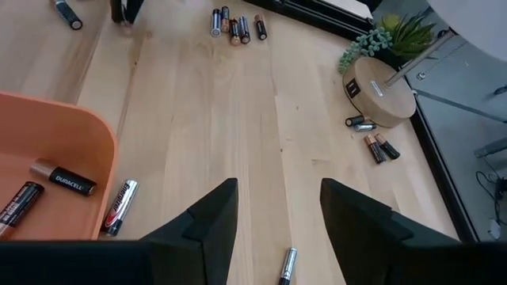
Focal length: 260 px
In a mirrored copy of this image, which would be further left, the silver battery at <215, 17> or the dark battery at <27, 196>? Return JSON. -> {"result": "the silver battery"}
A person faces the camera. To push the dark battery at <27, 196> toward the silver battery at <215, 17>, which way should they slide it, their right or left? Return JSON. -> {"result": "left"}
